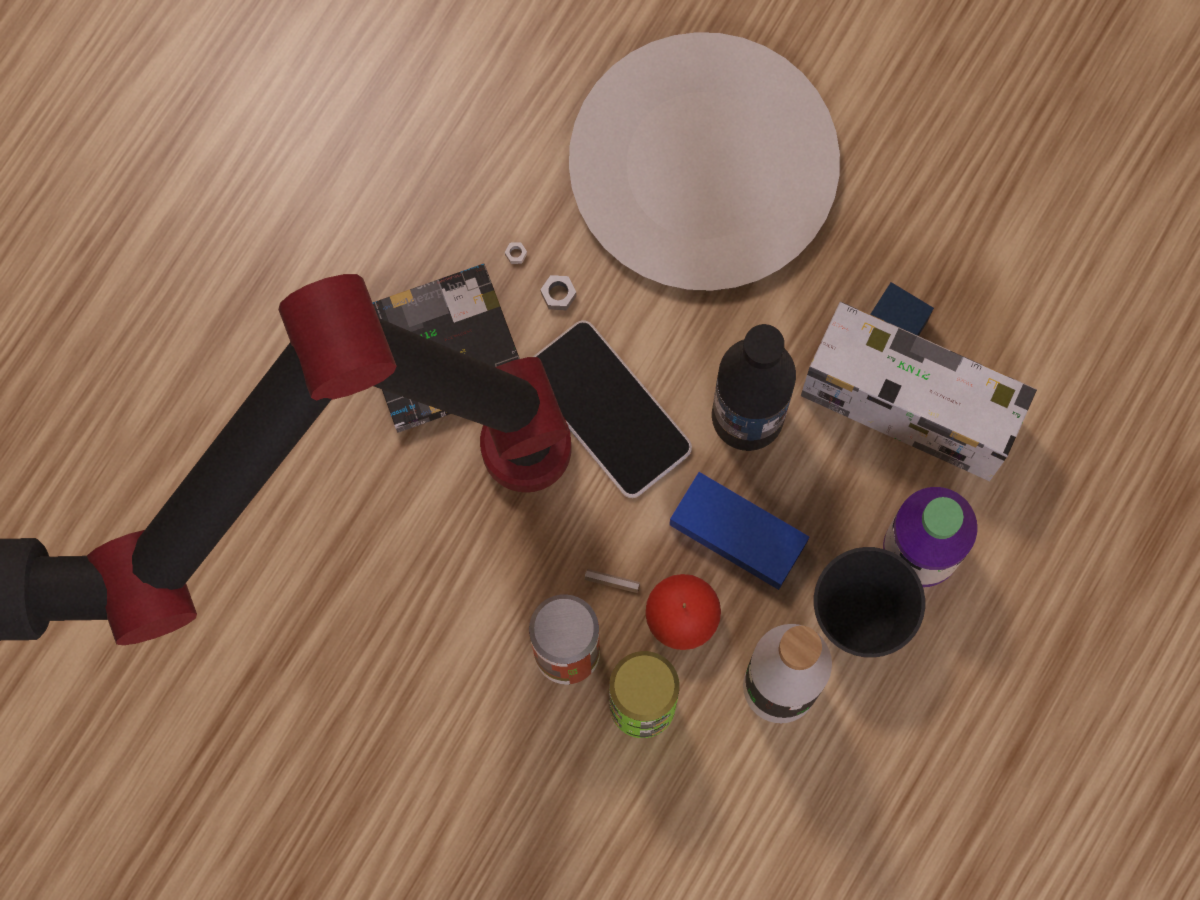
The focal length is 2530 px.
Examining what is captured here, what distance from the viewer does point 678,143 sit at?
6.995 feet

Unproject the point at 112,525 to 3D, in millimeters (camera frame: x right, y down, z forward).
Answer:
(-398, 62, 2069)

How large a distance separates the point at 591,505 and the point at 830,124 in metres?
0.379

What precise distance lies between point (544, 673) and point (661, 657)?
0.468 feet

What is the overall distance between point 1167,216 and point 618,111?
468mm

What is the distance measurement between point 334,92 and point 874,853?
77.7 centimetres

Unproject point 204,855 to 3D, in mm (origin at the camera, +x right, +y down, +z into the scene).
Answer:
(-314, 322, 2011)

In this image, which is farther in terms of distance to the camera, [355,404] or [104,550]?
[355,404]

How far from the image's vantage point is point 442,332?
207.7 cm

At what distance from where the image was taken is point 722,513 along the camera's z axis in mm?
2040

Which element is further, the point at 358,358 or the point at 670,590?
the point at 670,590

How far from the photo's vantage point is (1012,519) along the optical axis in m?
2.066

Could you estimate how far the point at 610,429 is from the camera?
2075 mm

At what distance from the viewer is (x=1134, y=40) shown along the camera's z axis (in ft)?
7.066

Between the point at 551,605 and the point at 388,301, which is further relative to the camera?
the point at 388,301

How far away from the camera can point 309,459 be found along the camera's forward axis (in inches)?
81.87

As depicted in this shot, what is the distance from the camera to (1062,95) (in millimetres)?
2144
